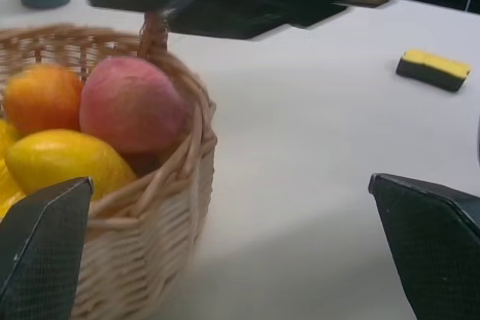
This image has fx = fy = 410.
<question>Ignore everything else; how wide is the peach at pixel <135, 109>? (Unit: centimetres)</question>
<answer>6.2 centimetres.</answer>
